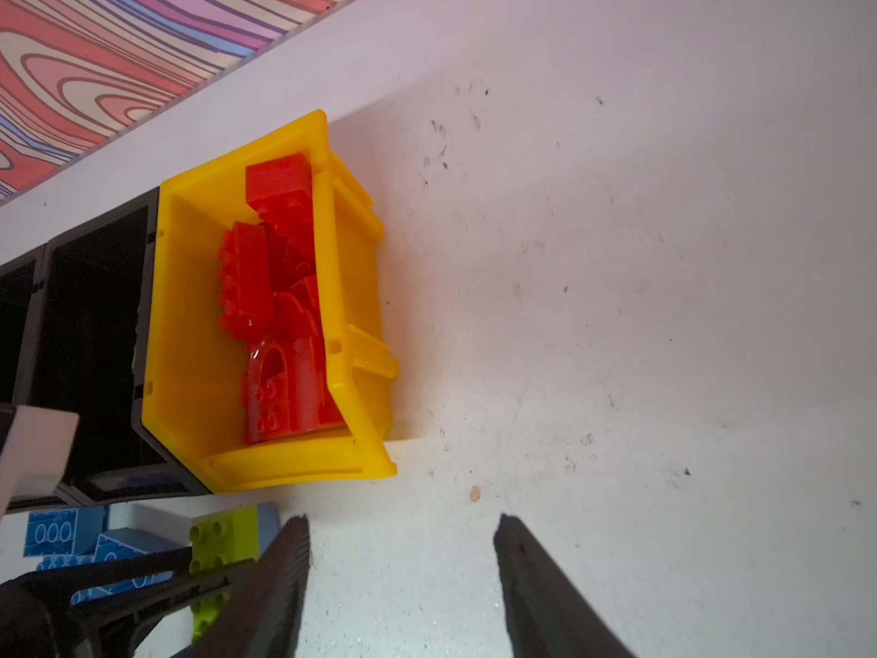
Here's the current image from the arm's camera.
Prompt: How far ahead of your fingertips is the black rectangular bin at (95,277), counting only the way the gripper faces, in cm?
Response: 22.3 cm in the pointing direction.

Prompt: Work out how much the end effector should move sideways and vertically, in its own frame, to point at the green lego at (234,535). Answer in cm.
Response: The gripper should go 9.1 cm left and 10.4 cm down.

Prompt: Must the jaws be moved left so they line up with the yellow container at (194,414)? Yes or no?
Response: Yes

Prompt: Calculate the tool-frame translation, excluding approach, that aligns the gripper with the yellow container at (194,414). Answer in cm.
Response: It's 11.6 cm left and 5.1 cm down.

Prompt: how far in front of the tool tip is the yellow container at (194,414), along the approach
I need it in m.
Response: It's 0.109 m.

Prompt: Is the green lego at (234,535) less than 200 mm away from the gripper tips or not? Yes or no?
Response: Yes

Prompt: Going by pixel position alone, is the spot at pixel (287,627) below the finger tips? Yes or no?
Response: Yes.

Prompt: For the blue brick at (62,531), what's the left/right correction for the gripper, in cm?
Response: Roughly 25.9 cm left.

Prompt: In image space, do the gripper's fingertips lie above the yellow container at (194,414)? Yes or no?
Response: No.

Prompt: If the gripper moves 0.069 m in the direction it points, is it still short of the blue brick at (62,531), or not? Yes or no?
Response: Yes

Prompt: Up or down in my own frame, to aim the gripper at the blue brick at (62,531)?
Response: Move down.

